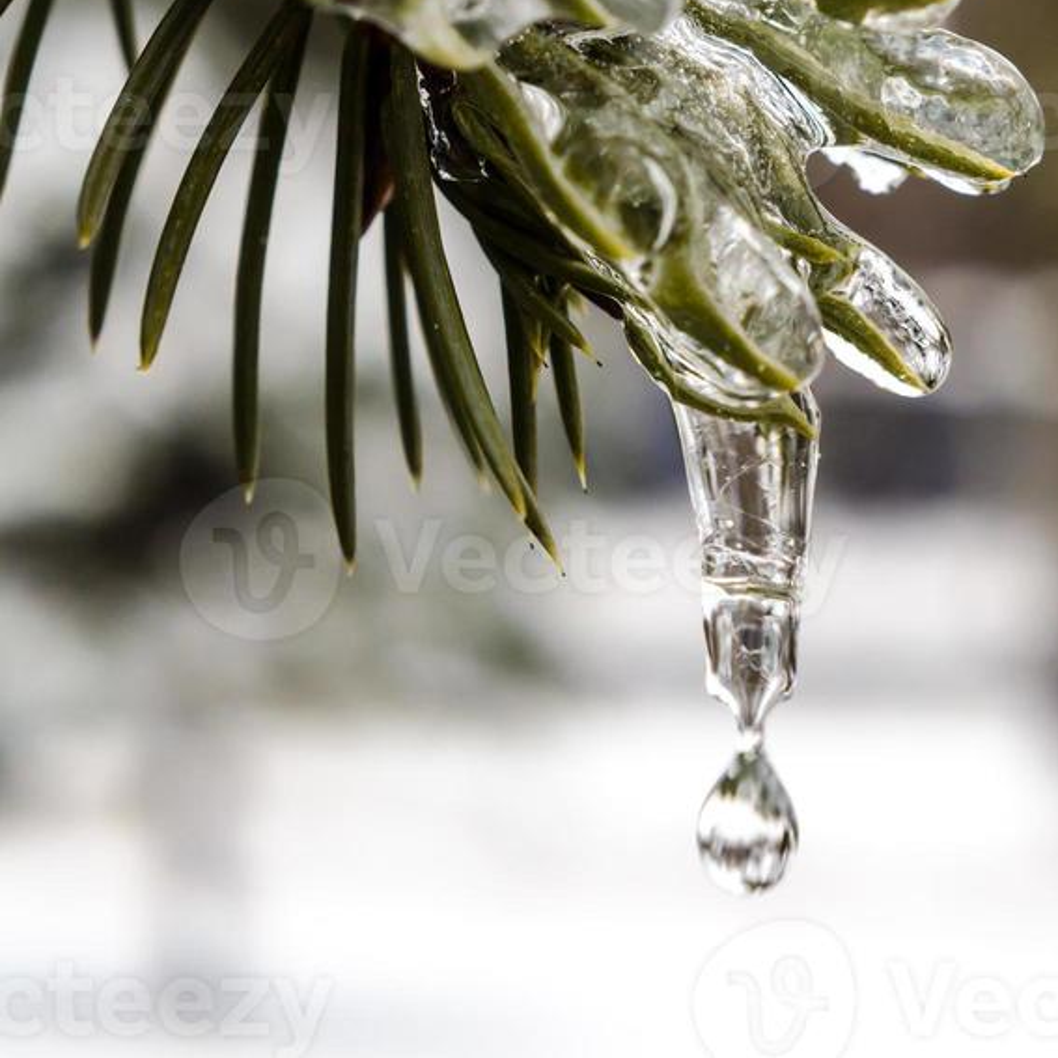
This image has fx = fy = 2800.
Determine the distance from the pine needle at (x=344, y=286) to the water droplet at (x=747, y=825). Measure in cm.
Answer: Close to 2.4cm.
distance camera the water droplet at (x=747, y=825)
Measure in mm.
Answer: It's 100mm away.
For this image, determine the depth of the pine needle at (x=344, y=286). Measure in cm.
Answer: About 9.7cm from the camera.
